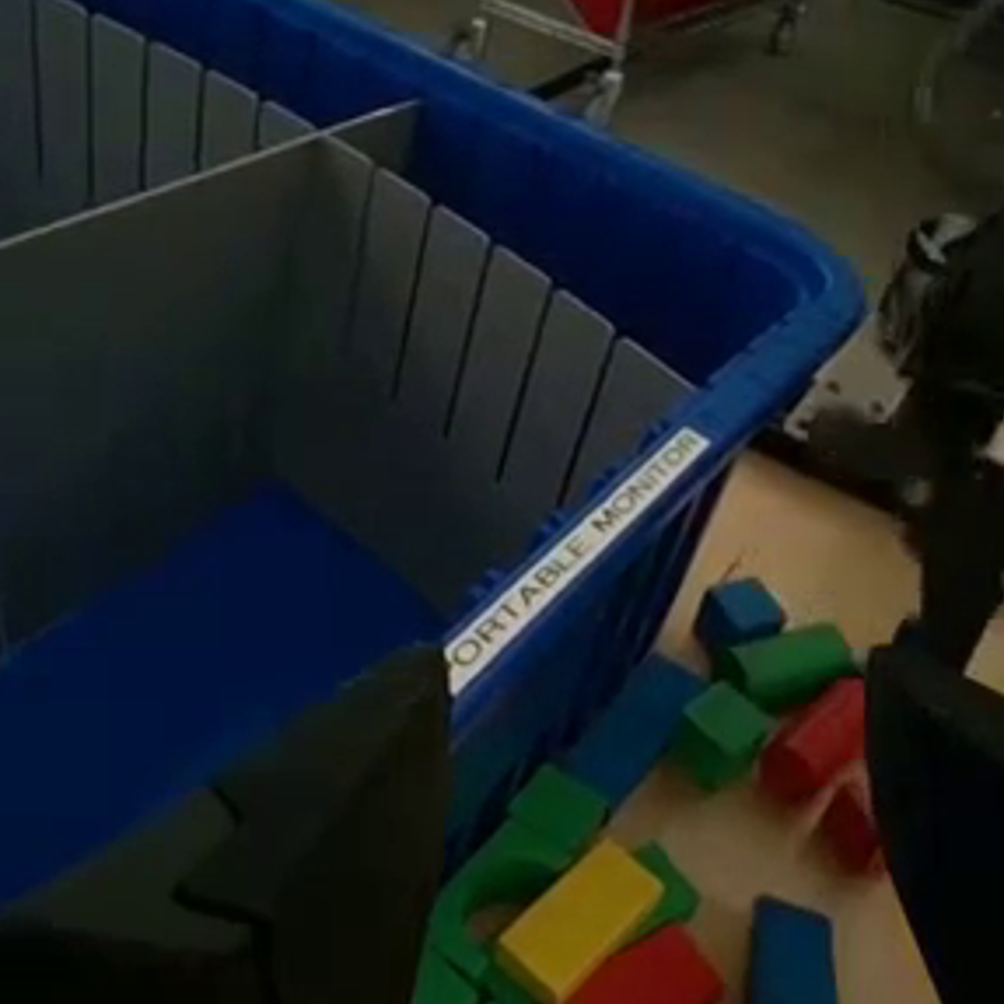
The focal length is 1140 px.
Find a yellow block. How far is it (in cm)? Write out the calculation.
Position in the image: (568, 932)
Endpoints: (549, 892), (611, 954)
Size in the image = √((611 - 549)² + (954 - 892)²) = 88 px
True size ≈ 3.0 cm
Distance from the camera = focal length × true size / size in the image = 1140 × 3.0 / 88 = 38.9 cm
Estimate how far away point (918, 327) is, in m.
0.643
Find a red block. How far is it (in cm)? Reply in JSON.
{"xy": [652, 988], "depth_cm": 39.7}
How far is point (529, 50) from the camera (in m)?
3.324
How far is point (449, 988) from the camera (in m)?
0.370
